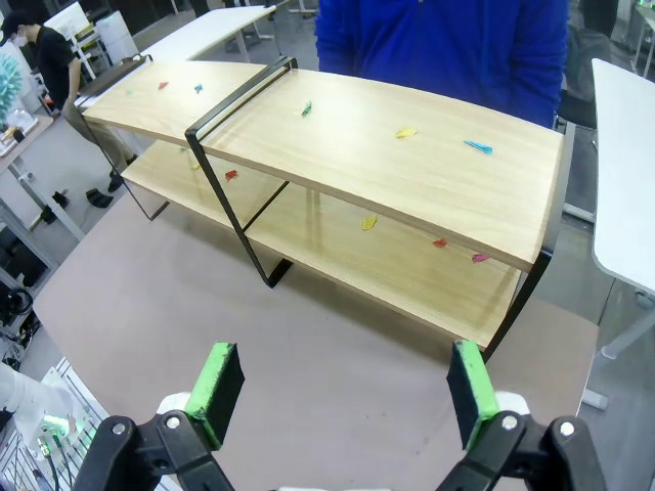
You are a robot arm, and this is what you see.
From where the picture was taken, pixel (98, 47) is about 148 in away.
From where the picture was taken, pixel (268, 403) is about 22 in away.
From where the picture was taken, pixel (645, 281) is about 22 in away.
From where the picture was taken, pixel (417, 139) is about 15 in away.
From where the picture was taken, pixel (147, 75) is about 25 in away.
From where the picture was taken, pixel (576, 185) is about 61 in away.
